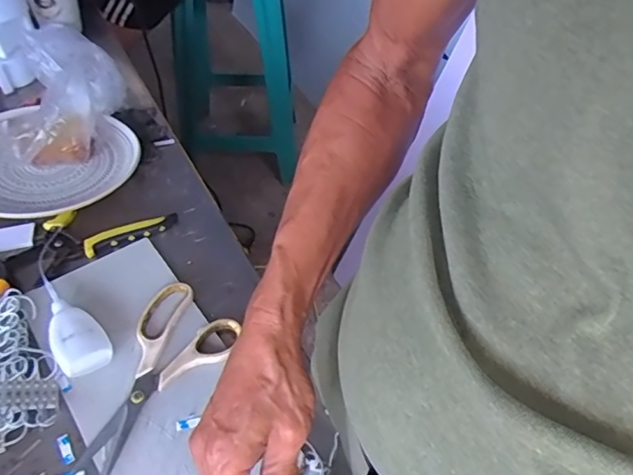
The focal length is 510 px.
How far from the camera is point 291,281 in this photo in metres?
0.345

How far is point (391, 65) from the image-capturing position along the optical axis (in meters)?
0.383

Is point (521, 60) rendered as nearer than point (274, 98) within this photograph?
Yes

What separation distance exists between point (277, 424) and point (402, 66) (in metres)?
0.269

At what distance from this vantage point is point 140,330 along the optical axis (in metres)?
0.489

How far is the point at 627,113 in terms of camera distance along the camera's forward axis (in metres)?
0.166

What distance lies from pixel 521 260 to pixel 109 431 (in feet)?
1.200

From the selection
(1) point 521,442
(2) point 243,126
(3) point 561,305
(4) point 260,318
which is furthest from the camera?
(2) point 243,126

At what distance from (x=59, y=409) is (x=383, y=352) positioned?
327 mm

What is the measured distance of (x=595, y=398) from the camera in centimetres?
20.2

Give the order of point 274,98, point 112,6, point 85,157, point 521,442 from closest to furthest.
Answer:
point 521,442 → point 85,157 → point 112,6 → point 274,98

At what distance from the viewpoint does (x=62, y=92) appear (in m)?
0.577

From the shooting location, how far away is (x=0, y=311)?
48.9 cm

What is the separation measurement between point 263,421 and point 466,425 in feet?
0.425

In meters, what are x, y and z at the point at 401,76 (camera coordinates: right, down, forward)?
(0.066, -0.124, 0.394)

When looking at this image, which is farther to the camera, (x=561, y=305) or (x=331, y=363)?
(x=331, y=363)

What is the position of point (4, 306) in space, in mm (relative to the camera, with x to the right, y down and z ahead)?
(-295, 66, 492)

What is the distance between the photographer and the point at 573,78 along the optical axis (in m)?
0.177

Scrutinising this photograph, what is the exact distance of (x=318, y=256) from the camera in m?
0.364

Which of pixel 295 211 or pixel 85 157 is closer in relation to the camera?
pixel 295 211

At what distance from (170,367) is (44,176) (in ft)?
0.961

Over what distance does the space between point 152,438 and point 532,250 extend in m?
0.350

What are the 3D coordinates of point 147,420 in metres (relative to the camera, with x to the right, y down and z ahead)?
(-0.144, 0.156, 0.440)
